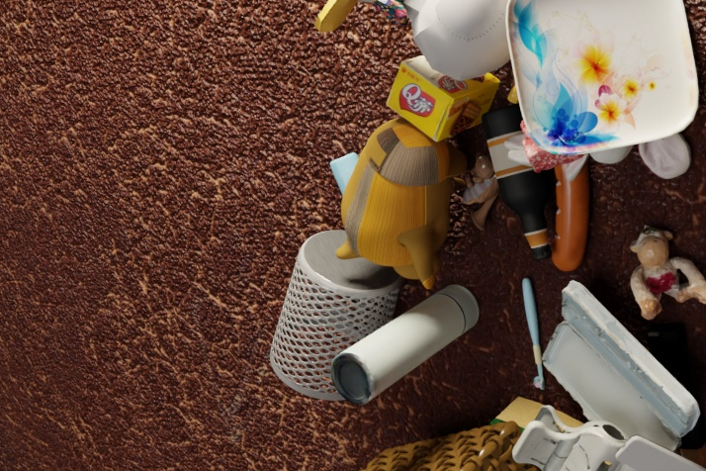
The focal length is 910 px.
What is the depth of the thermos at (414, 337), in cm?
113.7
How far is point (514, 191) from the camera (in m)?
1.031
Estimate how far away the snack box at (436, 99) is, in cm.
107.2
